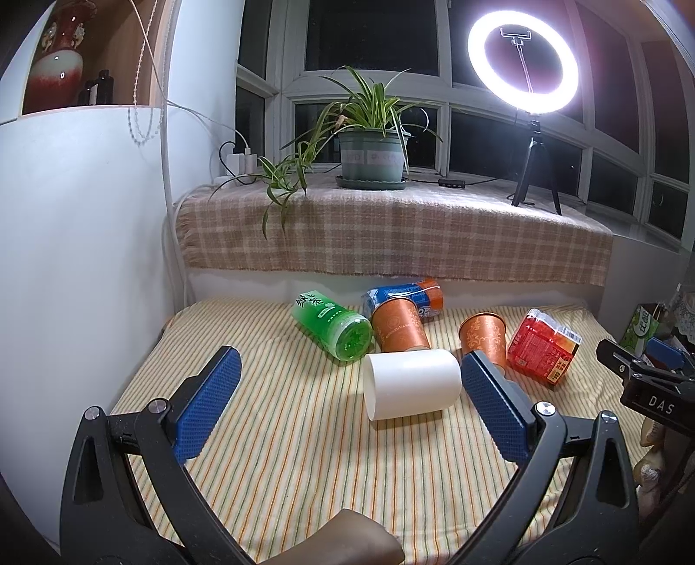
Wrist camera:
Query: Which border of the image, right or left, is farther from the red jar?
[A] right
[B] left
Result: [B] left
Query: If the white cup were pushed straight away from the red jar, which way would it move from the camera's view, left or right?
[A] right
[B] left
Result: [B] left
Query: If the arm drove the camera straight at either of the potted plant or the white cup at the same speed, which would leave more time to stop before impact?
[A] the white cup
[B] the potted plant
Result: [B] the potted plant
